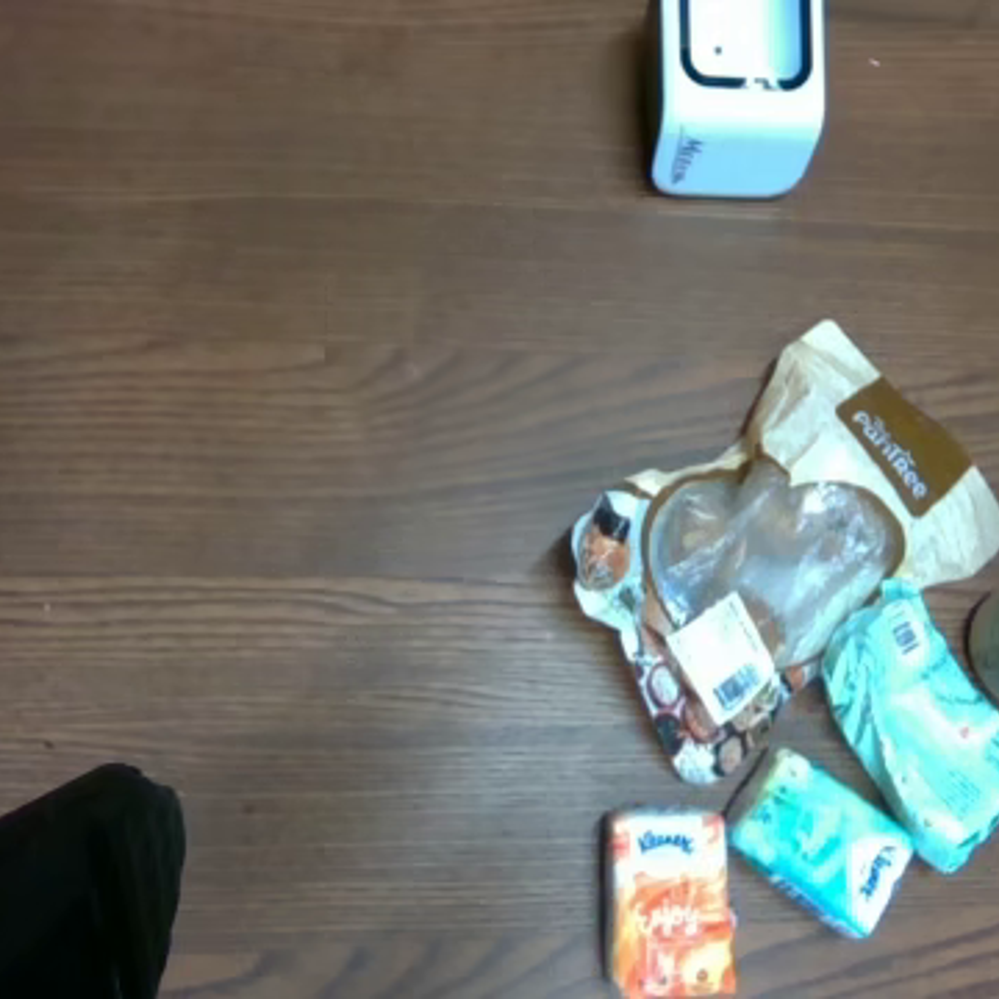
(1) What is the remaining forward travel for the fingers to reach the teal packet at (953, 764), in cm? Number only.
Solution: 25.4
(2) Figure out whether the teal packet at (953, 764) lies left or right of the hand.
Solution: right
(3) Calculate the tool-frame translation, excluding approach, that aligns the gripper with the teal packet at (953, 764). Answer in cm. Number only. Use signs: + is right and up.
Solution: 16.8, -22.4
